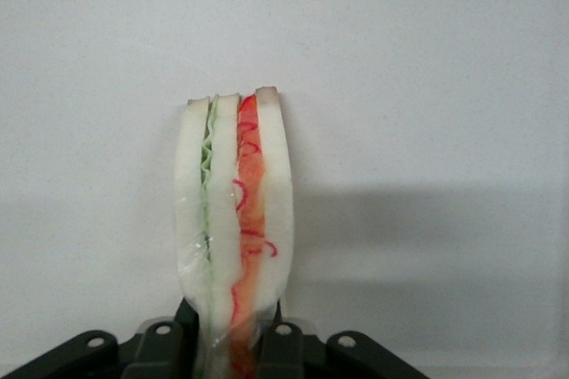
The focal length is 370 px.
Prompt: whats the distance to the sandwich at (235, 205) from the gripper fingers
Measure in centimetres.
Response: Around 5.0 centimetres, I'd say.

